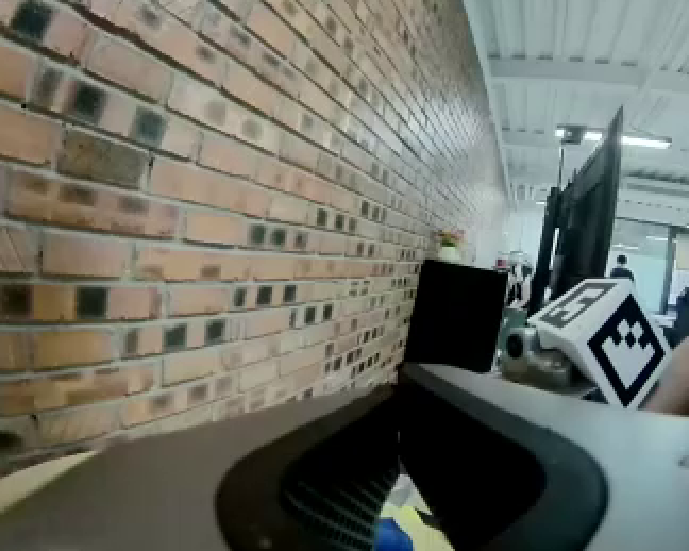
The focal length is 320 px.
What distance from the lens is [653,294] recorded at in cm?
450.3

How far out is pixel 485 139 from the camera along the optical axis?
274.4cm

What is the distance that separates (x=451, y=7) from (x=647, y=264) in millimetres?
6319

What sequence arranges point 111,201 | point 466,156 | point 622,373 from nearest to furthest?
1. point 622,373
2. point 111,201
3. point 466,156

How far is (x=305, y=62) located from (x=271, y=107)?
0.142 metres

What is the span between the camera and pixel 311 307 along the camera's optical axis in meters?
0.845

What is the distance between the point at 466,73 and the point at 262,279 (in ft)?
6.277

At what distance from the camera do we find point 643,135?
2.600m

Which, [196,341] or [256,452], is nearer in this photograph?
[256,452]

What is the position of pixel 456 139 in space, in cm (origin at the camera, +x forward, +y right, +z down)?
(175.5, 67.4, -82.7)

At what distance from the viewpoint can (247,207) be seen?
58.4 centimetres

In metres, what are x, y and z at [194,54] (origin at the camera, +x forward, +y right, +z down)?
(0.396, -0.238, -0.315)

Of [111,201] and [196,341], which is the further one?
[196,341]

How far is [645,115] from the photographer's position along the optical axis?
2.573 metres

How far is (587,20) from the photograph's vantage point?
5.428 ft

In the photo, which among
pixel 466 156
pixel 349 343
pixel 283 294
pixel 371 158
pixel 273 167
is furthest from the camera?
pixel 466 156

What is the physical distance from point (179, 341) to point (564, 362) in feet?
1.789

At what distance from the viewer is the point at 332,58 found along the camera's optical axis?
2.128 ft

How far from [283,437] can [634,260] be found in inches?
281.03

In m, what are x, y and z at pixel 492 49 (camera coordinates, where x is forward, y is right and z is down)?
(2.561, 1.490, -2.321)

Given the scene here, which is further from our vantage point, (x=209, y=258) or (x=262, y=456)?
(x=209, y=258)

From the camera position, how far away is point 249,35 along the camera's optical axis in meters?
0.456

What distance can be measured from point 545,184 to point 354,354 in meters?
4.834
